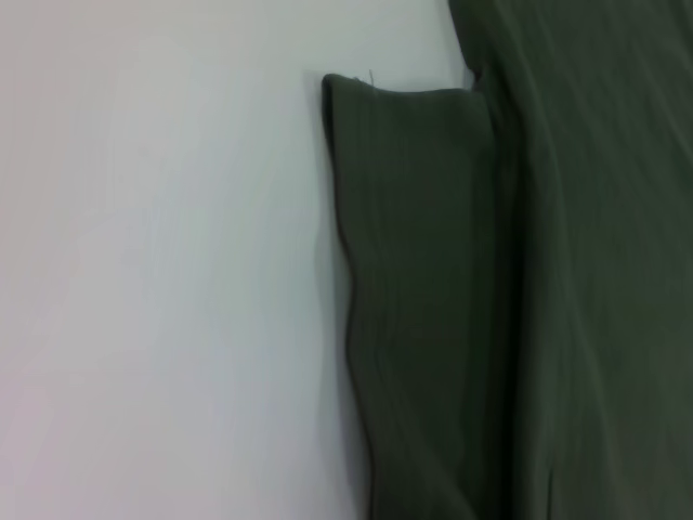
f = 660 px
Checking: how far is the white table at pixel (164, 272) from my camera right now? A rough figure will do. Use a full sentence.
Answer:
Seen from the camera, the white table at pixel (164, 272) lies at a depth of 176 millimeters.
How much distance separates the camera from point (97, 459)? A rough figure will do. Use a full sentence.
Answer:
In this image, the depth of point (97, 459) is roughly 152 millimeters.
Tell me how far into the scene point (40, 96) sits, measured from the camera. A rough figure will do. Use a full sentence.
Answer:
In this image, the depth of point (40, 96) is roughly 172 millimeters.
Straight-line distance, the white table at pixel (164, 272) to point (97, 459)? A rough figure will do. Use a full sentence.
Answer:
The straight-line distance between the white table at pixel (164, 272) and point (97, 459) is 50 millimeters.
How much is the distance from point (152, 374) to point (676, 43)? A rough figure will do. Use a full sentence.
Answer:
In the real scene, point (152, 374) and point (676, 43) are separated by 424 millimeters, point to point.
